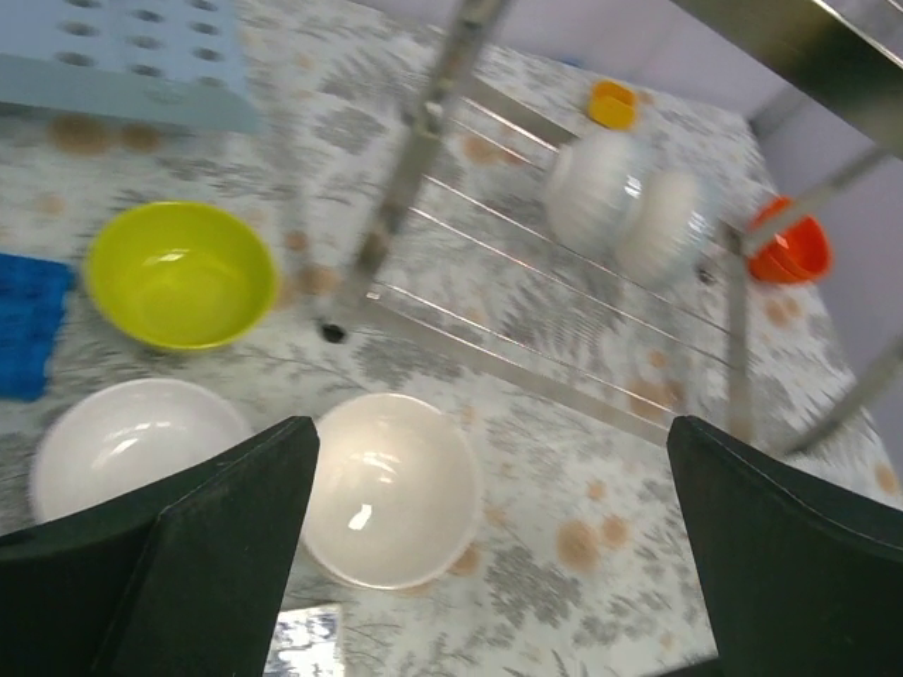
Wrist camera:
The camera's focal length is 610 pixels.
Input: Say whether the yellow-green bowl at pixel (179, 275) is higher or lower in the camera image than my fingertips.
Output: The yellow-green bowl at pixel (179, 275) is higher in the camera image.
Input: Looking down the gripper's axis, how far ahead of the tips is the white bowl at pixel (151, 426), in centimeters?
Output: Approx. 12.2 cm.
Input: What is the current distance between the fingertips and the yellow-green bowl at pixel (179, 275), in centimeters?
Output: 37.9 cm away.
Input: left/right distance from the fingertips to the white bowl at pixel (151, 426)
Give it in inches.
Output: Should be 8.7 in left.
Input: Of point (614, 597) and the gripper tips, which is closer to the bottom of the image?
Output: Point (614, 597) is nearer the bottom of the image than the gripper tips.
